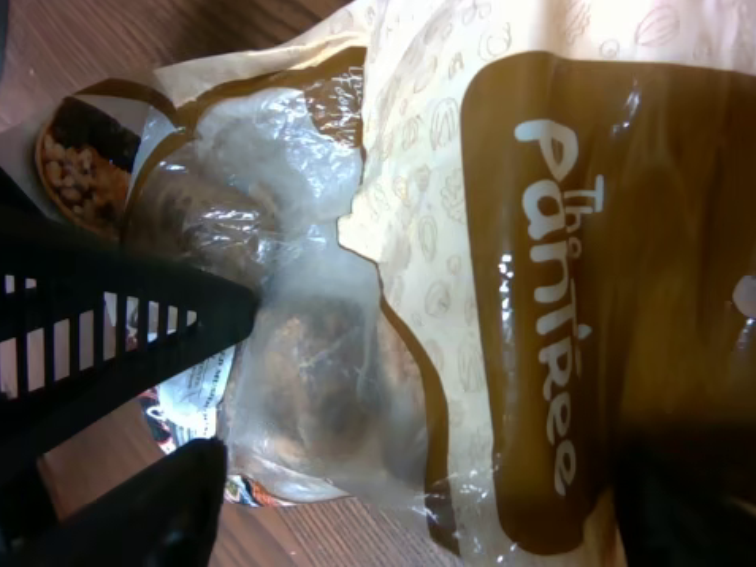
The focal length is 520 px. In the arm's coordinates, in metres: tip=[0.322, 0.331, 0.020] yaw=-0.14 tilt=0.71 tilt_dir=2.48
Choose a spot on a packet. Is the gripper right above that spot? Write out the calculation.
Packet: pixel (555, 308)
Going straight down, the gripper lands at: (420, 468)
Error right in the picture ≈ 0.025 m
Error up in the picture ≈ 0.033 m
Picture right, in the arm's axes = (cos(yaw), sin(yaw)) = (cos(-0.14), sin(-0.14)) = (0.990, -0.140)
Picture up, in the arm's axes = (-sin(yaw), cos(yaw)) = (0.140, 0.990)
Move = error right × picture right + error up × picture up = 0.025 × (0.990, -0.140) + 0.033 × (0.140, 0.990) = (0.029, 0.029) m
New position = tip + move = (0.322, 0.331) + (0.029, 0.029) = (0.351, 0.360) m
Distance to move = √(0.029² + 0.029²) = 0.041 m
Lined up (within 0.02 m)? 0.041 ≥ 0.02, so no
